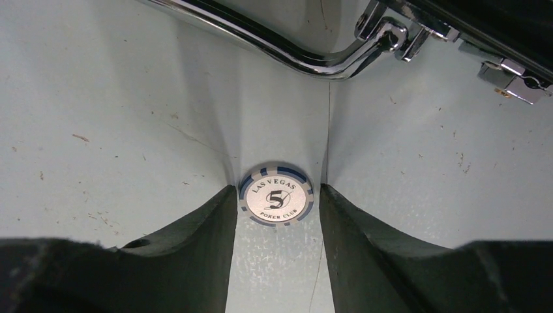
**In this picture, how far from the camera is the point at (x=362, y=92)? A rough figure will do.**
12 centimeters

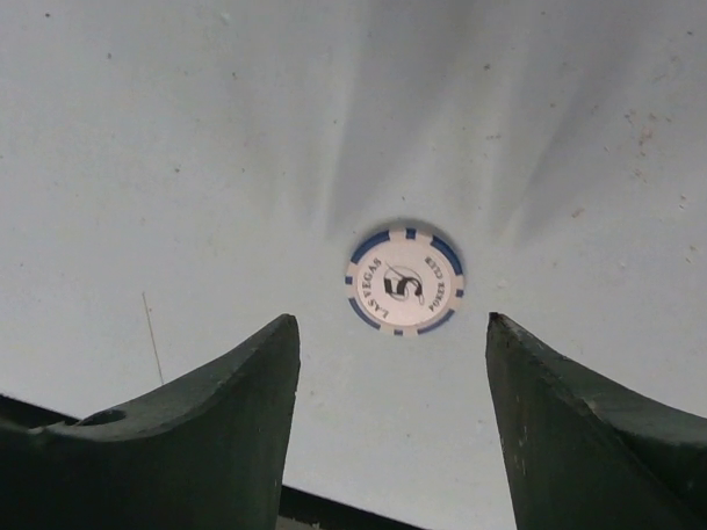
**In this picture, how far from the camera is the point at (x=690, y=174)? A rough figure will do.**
14 centimeters

